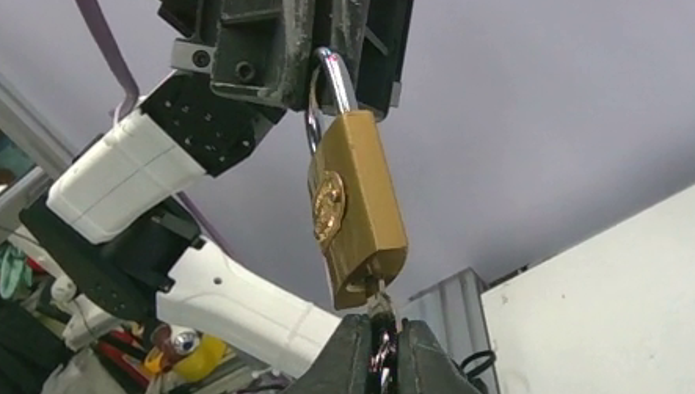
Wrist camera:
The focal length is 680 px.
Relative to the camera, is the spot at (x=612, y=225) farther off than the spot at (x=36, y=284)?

no

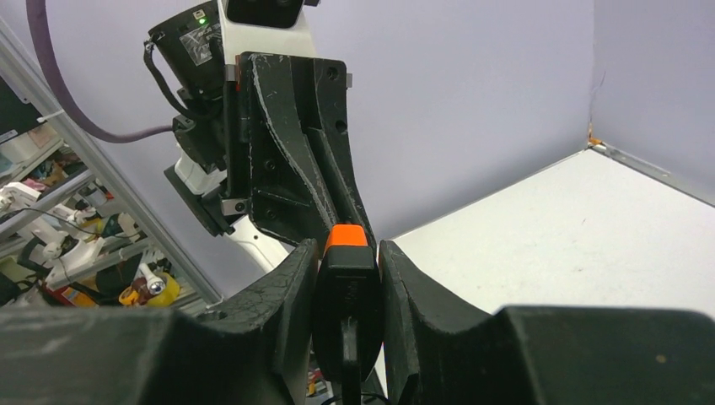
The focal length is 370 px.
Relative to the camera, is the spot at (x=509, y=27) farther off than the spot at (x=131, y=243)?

no

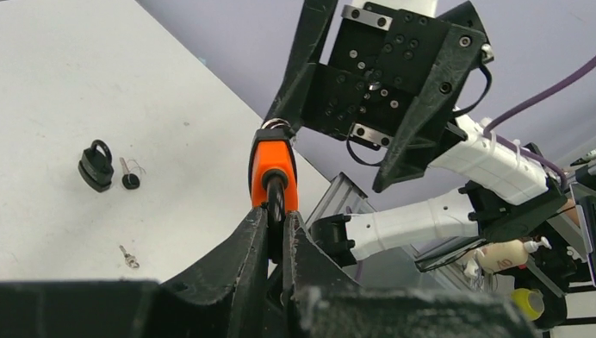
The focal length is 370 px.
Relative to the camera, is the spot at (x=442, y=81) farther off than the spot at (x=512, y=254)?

no

